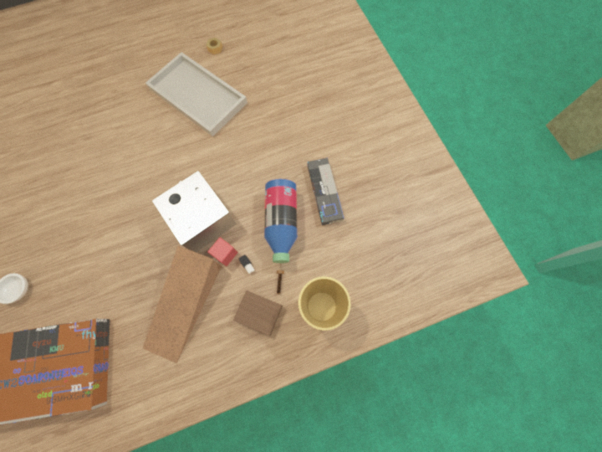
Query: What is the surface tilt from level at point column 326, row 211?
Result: 0°.
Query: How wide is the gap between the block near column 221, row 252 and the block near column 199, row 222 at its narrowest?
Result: 18mm.
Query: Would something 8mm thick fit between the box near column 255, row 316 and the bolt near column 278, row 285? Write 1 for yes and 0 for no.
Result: 1
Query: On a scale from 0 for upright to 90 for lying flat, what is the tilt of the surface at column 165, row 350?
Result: 72°.
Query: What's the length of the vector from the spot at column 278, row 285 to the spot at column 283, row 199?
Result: 158mm.
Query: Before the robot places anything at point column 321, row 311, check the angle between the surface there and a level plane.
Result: 0°.
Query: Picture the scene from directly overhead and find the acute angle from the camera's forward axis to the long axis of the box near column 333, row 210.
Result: 8°.
